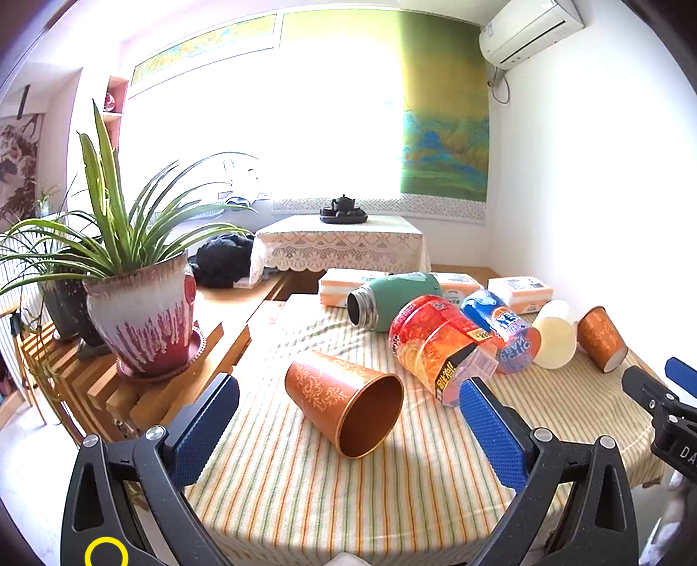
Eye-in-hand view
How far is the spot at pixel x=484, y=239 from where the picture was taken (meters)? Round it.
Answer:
1.7m
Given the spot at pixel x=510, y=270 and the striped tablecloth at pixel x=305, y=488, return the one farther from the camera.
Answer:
The spot at pixel x=510, y=270
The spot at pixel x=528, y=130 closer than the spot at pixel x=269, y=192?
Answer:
Yep
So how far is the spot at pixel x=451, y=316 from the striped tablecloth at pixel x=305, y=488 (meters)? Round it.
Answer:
0.2m
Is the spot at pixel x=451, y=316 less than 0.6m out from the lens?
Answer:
Yep
